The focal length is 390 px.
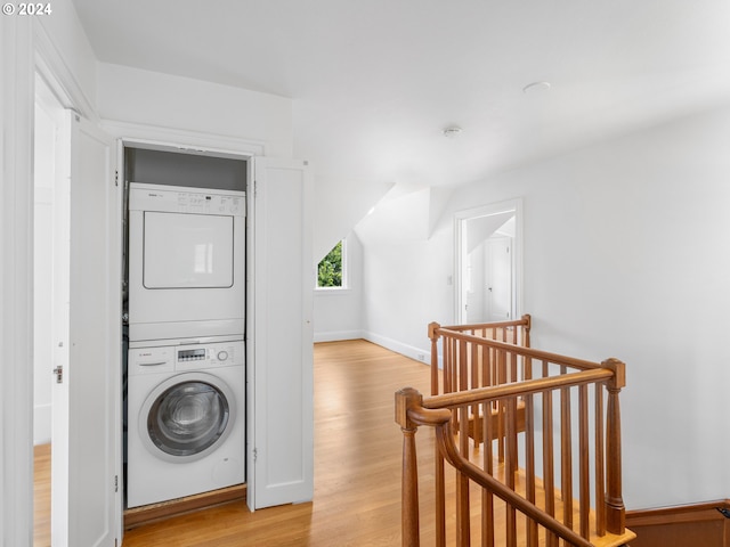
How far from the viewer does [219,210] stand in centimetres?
233

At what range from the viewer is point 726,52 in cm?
187

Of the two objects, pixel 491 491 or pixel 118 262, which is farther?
pixel 118 262

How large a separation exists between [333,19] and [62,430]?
79.0 inches

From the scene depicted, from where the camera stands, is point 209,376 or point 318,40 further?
point 209,376

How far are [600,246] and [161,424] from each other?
3.49 metres

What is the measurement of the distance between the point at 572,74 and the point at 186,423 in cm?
290

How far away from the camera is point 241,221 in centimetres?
239

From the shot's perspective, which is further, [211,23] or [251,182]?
[251,182]

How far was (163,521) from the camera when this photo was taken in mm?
2160

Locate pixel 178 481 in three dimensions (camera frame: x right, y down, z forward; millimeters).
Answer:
(-1059, 1183, 2201)

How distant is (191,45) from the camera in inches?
71.2

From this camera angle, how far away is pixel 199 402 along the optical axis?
89.4 inches

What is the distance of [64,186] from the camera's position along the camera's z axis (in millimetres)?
1544

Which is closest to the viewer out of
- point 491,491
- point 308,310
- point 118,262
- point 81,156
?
point 491,491

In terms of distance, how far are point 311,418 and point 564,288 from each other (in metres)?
2.60

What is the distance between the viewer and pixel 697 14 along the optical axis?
1577 millimetres

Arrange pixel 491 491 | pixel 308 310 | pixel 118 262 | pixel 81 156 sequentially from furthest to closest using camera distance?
pixel 308 310
pixel 118 262
pixel 81 156
pixel 491 491

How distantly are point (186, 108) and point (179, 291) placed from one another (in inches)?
40.1

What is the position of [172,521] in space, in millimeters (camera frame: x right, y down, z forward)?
(-1072, 1383, 2160)

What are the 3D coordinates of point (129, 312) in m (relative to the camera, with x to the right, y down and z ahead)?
(-1.31, 0.22, 2.16)

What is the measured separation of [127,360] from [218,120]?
4.76ft

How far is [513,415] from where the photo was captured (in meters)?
1.63
